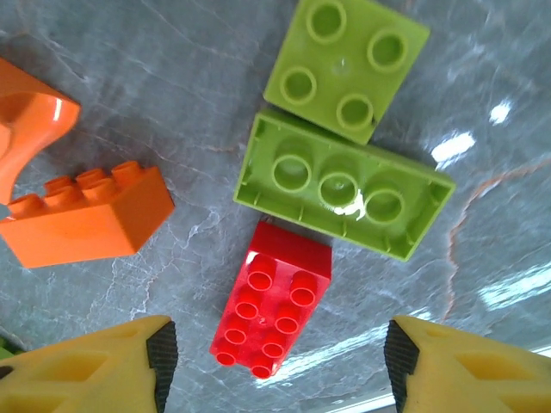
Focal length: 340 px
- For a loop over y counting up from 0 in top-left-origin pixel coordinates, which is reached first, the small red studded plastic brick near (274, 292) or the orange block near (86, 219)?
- the orange block
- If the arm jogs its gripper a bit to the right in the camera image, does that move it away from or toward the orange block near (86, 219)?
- away from
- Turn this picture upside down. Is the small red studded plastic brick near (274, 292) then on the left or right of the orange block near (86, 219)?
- left
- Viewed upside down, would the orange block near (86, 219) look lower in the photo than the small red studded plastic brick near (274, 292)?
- yes
